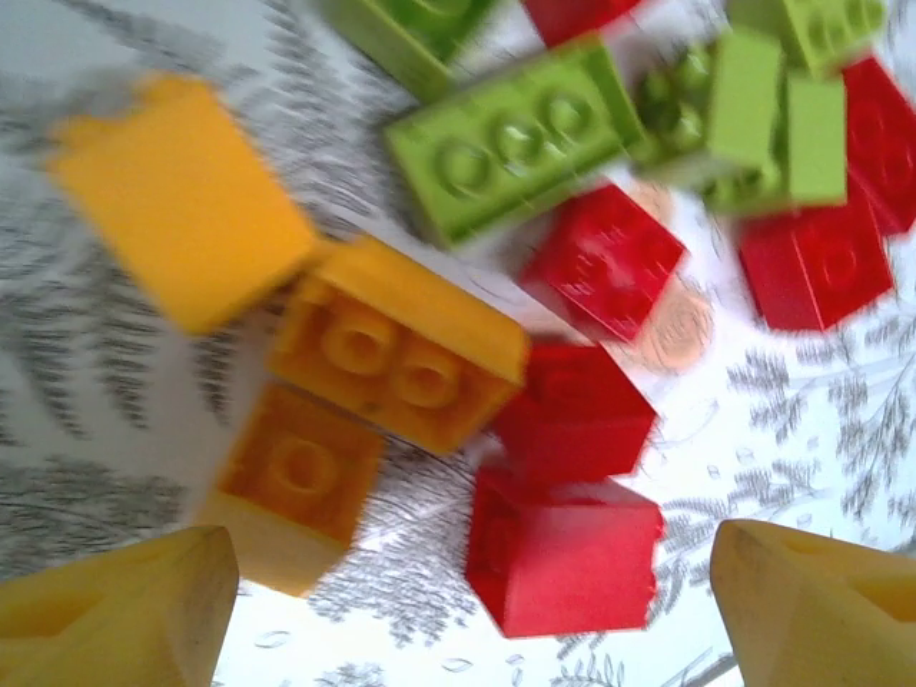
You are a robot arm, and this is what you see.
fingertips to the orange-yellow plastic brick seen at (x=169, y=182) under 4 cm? No
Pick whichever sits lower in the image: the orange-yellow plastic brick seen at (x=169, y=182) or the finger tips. The finger tips
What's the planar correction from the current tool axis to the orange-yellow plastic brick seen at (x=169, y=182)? 5.5 cm to the left / 5.4 cm up
